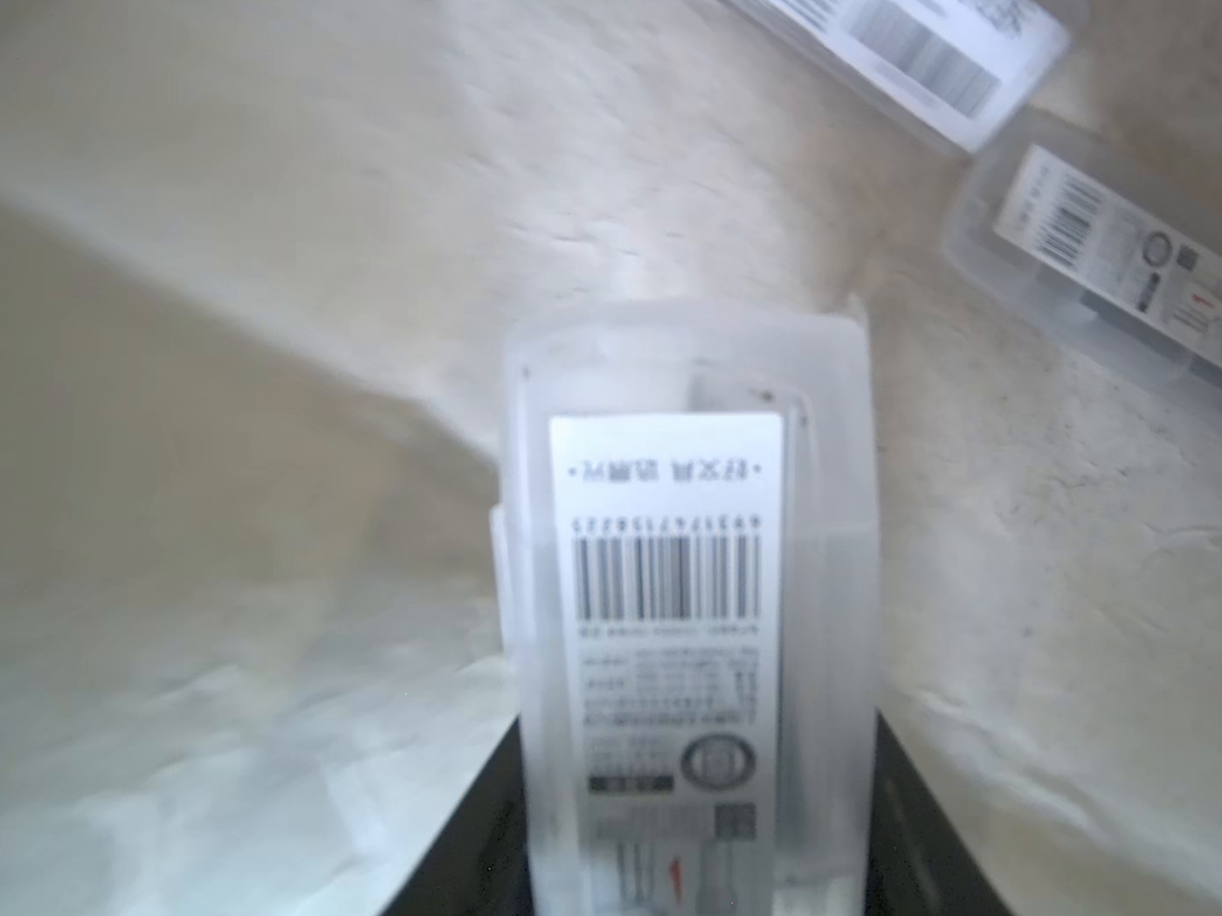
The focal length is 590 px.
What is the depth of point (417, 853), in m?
0.184
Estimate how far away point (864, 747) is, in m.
0.084
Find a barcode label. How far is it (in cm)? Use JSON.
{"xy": [910, 47], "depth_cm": 14.3}
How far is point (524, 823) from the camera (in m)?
0.079
